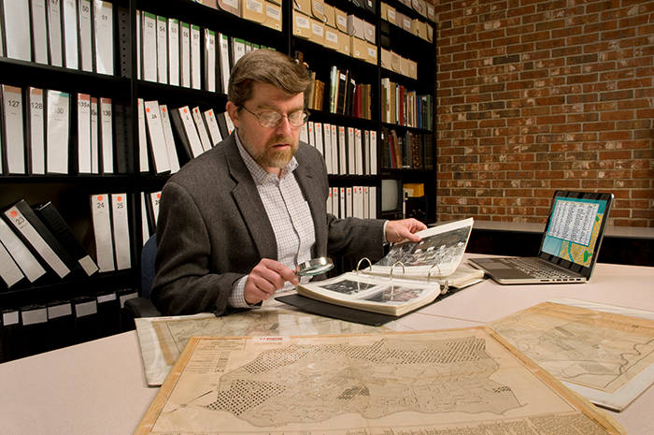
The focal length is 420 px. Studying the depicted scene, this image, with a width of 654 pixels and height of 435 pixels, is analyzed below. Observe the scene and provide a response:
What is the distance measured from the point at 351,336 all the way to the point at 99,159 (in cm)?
142

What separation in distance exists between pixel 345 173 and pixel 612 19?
7.27 feet

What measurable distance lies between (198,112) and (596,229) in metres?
1.68

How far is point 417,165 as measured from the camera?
3619 mm

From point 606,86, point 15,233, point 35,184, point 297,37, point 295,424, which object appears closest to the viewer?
point 295,424

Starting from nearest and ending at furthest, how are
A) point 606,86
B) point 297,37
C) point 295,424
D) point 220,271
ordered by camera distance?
point 295,424
point 220,271
point 297,37
point 606,86

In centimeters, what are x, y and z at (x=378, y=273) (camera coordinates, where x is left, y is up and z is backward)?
(-15, -17, -123)

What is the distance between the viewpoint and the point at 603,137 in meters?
3.03

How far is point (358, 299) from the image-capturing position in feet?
3.13

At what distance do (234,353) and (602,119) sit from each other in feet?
10.9

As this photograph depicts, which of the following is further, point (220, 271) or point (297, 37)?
point (297, 37)

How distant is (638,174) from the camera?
2.93 metres

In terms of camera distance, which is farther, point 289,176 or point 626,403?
point 289,176

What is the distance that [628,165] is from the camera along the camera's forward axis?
2.96 m

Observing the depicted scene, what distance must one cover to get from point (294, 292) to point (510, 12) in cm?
326

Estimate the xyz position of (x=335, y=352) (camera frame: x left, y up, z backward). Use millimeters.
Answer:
(-15, -225, -697)

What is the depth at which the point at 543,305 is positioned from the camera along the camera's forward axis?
1.00 m

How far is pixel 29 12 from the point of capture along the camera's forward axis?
1.46 meters

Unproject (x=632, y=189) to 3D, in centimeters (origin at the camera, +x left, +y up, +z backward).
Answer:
(-217, 20, -296)

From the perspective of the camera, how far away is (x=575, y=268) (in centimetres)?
129

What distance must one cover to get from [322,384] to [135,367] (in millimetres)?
341

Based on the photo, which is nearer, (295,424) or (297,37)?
(295,424)

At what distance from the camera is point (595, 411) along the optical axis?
514 millimetres
